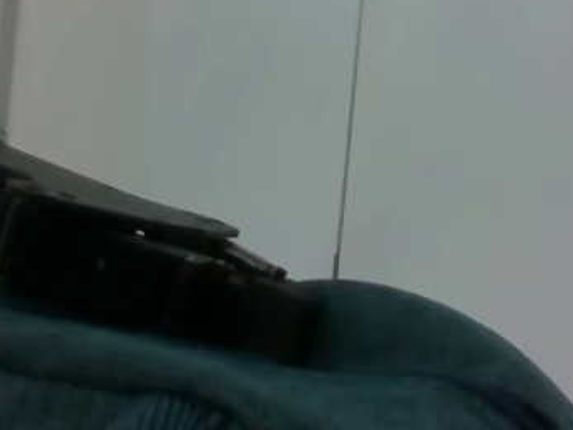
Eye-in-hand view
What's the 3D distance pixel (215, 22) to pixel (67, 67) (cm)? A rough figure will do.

31 cm

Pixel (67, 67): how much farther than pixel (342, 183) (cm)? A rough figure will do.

39 cm

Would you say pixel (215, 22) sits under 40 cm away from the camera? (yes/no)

No

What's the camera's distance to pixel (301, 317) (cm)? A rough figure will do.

25 cm

